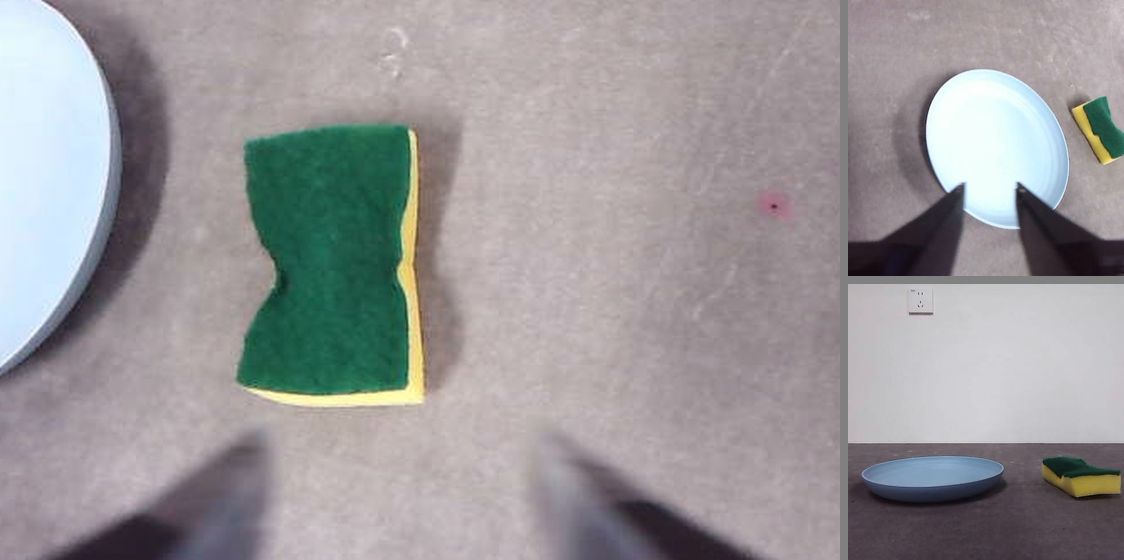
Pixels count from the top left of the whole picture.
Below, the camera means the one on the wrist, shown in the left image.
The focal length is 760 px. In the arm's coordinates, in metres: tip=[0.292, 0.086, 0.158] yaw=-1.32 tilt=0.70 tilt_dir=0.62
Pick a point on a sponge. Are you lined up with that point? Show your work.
Sponge: at (332, 266)
Where the gripper would land if it went straight down: (523, 477)
Gap right in the picture ≈ -0.060 m
Gap up in the picture ≈ 0.072 m
Picture right, in the arm's axes = (cos(yaw), sin(yaw)) = (cos(-1.32), sin(-1.32)) = (0.248, -0.969)
Picture up, in the arm's axes = (-sin(yaw), cos(yaw)) = (0.969, 0.248)
Move = gap right × picture right + gap up × picture up = -0.060 × (0.248, -0.969) + 0.072 × (0.969, 0.248) = (0.055, 0.076) m
Goal = tip + move = (0.292, 0.086) + (0.055, 0.076) = (0.347, 0.162) m
Distance to move = √(0.055² + 0.076²) = 0.094 m
Lined up (within 0.02 m)? 0.094 ≥ 0.02, so no
